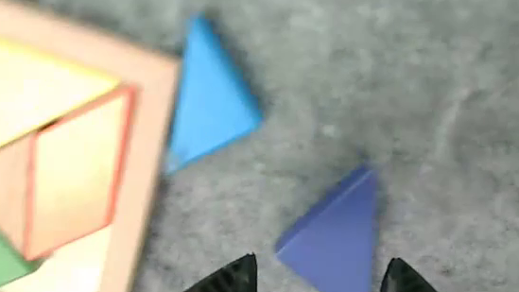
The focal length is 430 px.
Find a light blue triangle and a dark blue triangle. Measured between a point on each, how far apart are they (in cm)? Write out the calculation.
Light blue triangle: pixel (207, 95), depth ≈ 12.2 cm
Dark blue triangle: pixel (337, 240), depth ≈ 13.5 cm
Difference across the image ≈ 5.7 cm
Depth difference = 13.5 − 12.2 = 1.3 cm
Distance = √(difference across the image² + depth difference²) = √(5.7² + 1.3²) = 5.8 cm
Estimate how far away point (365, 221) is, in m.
0.132
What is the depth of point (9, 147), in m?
0.129
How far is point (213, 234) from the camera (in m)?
0.153
